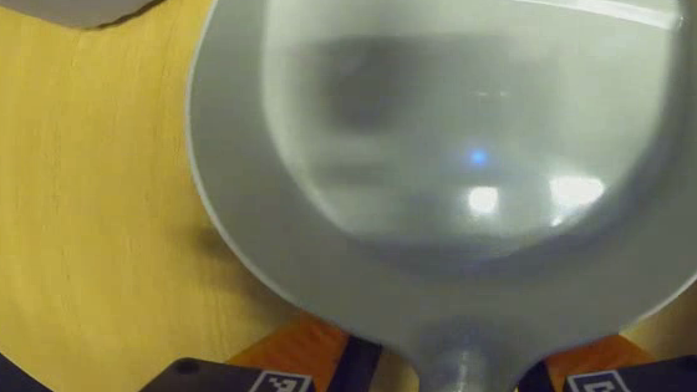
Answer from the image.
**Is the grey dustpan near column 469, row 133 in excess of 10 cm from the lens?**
Yes

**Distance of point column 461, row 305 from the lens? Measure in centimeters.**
11.9

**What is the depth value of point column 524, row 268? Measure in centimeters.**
12.9

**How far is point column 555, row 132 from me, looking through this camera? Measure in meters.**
0.134

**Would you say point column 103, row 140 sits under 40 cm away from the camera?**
Yes

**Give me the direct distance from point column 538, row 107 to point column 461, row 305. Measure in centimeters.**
8.7

